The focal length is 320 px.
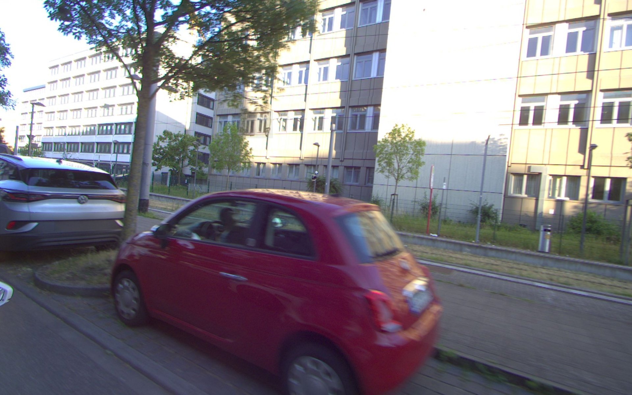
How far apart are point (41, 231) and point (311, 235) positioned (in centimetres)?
464

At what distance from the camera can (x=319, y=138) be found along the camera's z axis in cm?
3124

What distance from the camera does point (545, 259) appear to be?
1249cm

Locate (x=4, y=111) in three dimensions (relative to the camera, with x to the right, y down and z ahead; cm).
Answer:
(-1270, -370, 1316)

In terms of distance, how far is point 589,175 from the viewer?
20604 mm

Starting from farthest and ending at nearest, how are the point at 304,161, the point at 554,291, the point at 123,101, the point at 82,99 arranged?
the point at 82,99, the point at 123,101, the point at 304,161, the point at 554,291

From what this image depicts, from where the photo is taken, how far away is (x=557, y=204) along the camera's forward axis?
2140 centimetres

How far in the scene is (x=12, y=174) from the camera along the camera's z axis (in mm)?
4813

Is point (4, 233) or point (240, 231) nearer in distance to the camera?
point (240, 231)

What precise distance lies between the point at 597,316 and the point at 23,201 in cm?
865

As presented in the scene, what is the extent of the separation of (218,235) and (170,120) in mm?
54714

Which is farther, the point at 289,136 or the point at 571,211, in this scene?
the point at 289,136

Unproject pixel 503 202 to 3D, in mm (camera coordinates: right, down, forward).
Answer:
(11838, -207, 20724)

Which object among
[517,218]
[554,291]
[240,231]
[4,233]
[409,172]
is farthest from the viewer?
[517,218]

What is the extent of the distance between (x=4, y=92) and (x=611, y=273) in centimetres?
2395

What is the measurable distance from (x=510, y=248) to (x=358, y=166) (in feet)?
52.4

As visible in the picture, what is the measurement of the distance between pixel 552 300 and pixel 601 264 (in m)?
8.90

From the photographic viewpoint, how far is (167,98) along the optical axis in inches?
256

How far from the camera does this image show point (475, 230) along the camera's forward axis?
17.2 m

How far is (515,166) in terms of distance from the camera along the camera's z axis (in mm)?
22661

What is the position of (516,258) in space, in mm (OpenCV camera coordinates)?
(7976, 2011, 13006)

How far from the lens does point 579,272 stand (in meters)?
11.7

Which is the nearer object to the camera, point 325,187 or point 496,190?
point 496,190
